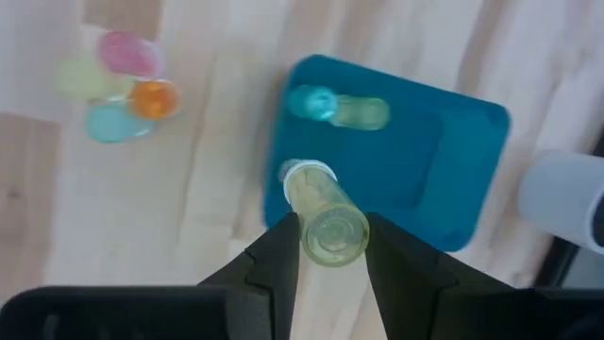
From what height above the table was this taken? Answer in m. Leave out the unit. 0.260
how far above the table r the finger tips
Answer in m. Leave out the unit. 0.166
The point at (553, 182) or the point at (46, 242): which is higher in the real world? point at (553, 182)
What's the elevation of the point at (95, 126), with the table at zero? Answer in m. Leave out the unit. 0.062
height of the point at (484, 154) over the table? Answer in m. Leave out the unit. 0.054
